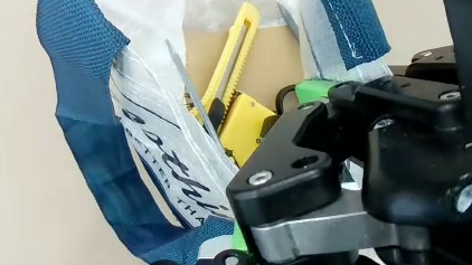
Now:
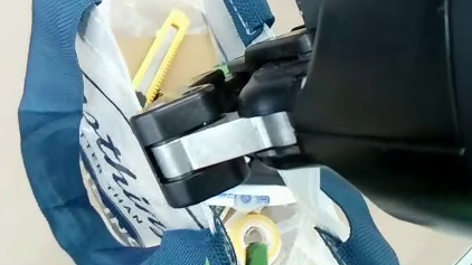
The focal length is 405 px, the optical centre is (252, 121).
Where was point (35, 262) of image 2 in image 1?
[21, 230]
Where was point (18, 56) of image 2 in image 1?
hidden
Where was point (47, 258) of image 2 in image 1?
[34, 231]
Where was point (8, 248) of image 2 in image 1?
out of view
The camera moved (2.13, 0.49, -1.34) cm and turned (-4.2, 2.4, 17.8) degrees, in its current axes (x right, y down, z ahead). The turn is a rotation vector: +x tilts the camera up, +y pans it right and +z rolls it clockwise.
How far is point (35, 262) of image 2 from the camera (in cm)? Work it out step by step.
In image 1: (21, 230)
Lens distortion: too large to triangulate
Depth by eye ≈ 37.0 cm
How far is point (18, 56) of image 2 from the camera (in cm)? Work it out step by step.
In image 1: hidden, so can't triangulate
Depth by eye ≈ 36.7 cm
